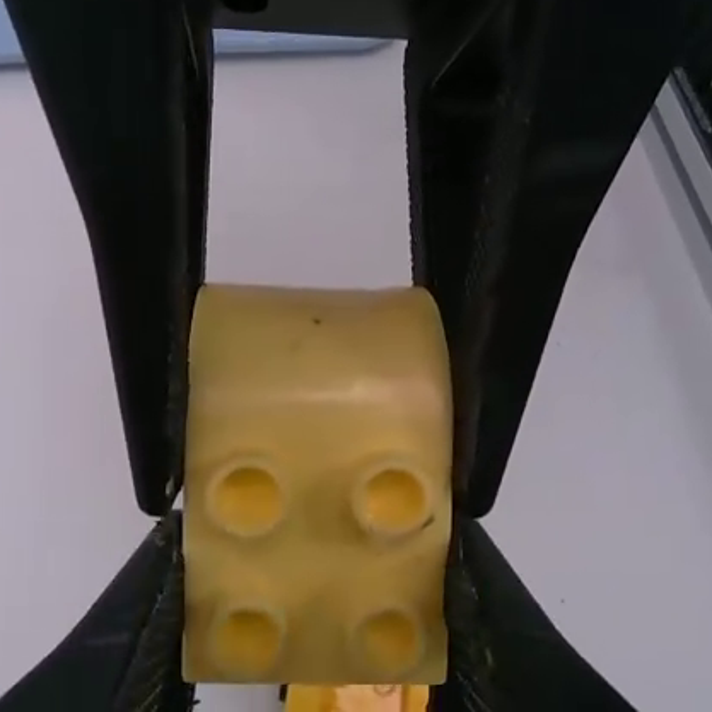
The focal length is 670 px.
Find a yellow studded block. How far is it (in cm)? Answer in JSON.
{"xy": [318, 460], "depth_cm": 7.6}
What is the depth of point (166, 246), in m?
0.066
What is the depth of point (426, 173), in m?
0.105
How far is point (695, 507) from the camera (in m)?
0.299
